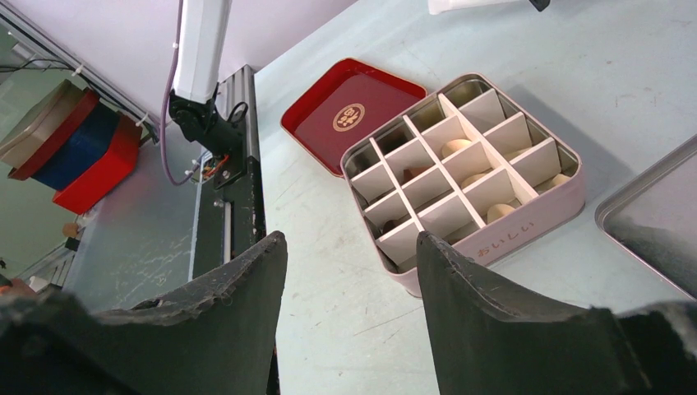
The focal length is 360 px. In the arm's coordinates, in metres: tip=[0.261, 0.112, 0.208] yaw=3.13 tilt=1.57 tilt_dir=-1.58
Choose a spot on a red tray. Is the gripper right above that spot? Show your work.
Red tray: pixel (357, 98)
Spot straight below the gripper: (471, 358)
Error right in the picture ≈ -0.093 m
Error up in the picture ≈ 0.397 m
Picture right, in the arm's axes = (cos(yaw), sin(yaw)) = (cos(3.13), sin(3.13)) = (-1.000, 0.012)
Picture up, in the arm's axes = (-sin(yaw), cos(yaw)) = (-0.012, -1.000)
Move = error right × picture right + error up × picture up = -0.093 × (-1.000, 0.012) + 0.397 × (-0.012, -1.000) = (0.088, -0.398) m
Goal = tip + move = (0.261, 0.112) + (0.088, -0.398) = (0.349, -0.286) m
Distance to move = √(0.088² + (-0.398)²) = 0.408 m
Lined up (within 0.02 m)? 0.408 ≥ 0.02, so no
